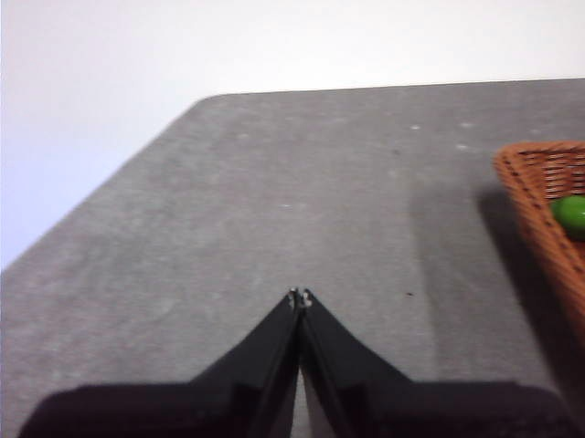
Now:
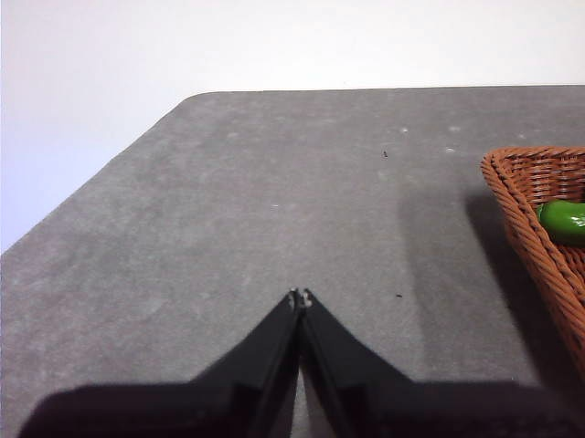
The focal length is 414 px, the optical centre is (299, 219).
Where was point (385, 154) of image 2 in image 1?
[396, 152]
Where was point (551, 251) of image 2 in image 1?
[565, 247]
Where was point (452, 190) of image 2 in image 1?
[463, 187]
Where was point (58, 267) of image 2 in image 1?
[72, 269]
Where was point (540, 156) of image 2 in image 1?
[554, 151]
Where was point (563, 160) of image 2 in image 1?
[577, 154]
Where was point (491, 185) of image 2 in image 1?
[504, 181]
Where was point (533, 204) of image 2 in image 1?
[547, 200]
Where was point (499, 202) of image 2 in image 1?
[512, 198]
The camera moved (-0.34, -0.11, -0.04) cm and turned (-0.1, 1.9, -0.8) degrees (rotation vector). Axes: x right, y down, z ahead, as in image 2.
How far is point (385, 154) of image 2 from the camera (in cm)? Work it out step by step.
Same point in image 1: (396, 152)
Lens distortion: small
Corrected for the turn = (396, 152) rotated by (0.1, -1.9, 0.8) degrees = (383, 153)
Disparity in x = 383 - 385 = -2 px, too small to triangulate
Depth by eye: about 50.5 cm
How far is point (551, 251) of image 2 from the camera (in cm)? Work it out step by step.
Same point in image 1: (565, 247)
Lens distortion: small
Corrected for the turn = (565, 247) rotated by (0.1, -1.9, 0.8) degrees = (546, 249)
Disparity in x = 546 - 551 = -5 px, too small to triangulate
Depth by eye: about 23.5 cm
